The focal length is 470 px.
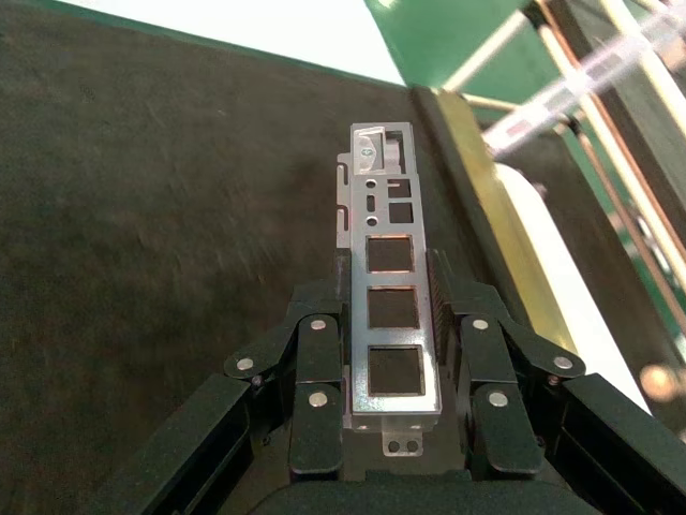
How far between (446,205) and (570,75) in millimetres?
222

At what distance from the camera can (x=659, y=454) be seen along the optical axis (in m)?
0.081

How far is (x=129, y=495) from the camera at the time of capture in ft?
0.254

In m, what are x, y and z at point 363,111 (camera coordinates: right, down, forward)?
(0.014, -0.098, 0.314)

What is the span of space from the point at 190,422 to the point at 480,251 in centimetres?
25.2

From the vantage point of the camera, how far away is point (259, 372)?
0.107m

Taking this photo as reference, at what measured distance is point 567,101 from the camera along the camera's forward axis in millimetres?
432

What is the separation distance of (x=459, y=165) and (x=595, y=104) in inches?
24.58

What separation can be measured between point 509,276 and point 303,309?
8.59 inches

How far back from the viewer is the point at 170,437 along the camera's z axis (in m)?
0.089

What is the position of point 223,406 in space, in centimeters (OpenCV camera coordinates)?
(-2.4, 3.1, 9.7)

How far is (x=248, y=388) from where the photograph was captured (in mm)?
103

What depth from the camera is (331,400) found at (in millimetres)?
97

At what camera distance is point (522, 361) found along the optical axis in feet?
0.365

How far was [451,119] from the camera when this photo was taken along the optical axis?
354mm

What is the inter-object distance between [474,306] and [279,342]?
54 mm

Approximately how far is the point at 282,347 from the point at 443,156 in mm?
250

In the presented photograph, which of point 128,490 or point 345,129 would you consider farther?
point 345,129

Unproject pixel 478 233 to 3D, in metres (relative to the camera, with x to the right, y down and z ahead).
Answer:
(0.092, -0.016, 0.314)
